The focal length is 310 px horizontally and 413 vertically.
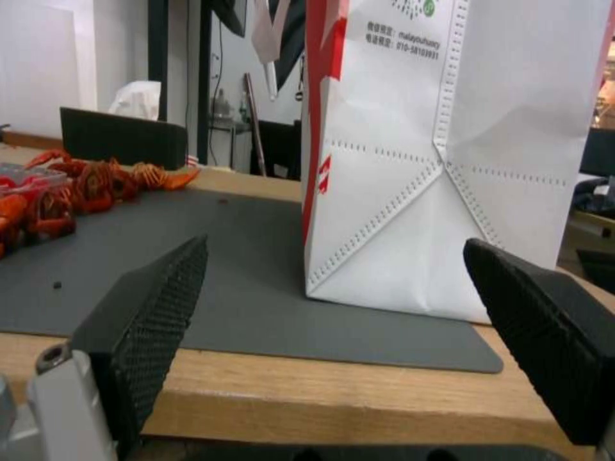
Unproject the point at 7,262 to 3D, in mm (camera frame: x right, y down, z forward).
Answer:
(-241, 19, 245)

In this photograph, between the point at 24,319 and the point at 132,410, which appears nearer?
the point at 132,410

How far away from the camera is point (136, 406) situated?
0.245ft

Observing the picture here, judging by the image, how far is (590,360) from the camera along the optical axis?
0.229ft

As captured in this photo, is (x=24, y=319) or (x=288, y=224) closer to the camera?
(x=24, y=319)

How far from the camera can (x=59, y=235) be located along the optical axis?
0.300 metres

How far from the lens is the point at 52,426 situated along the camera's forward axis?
0.060 m

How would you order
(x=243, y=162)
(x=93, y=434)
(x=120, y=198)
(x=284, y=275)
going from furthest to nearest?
(x=243, y=162), (x=120, y=198), (x=284, y=275), (x=93, y=434)

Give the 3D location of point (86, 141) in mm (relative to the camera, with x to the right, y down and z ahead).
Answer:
(-479, -144, 660)

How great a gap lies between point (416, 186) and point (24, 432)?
23.5cm

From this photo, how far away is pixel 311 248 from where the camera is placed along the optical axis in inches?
9.68

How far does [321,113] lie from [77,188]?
1.070 ft

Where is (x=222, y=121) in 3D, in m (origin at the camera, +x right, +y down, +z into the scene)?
(-0.507, -0.483, 1.816)

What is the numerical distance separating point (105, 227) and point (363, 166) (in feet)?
0.954

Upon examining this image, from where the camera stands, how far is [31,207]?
297 millimetres

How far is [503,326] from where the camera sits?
9.9 centimetres

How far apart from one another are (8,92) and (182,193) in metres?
0.547

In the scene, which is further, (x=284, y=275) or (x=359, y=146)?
(x=284, y=275)

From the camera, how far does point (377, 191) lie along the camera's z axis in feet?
0.784

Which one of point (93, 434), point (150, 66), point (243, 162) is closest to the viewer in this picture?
point (93, 434)

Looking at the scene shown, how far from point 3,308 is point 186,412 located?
0.141m

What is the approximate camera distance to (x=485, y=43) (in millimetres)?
224

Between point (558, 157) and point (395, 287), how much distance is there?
5.78 inches
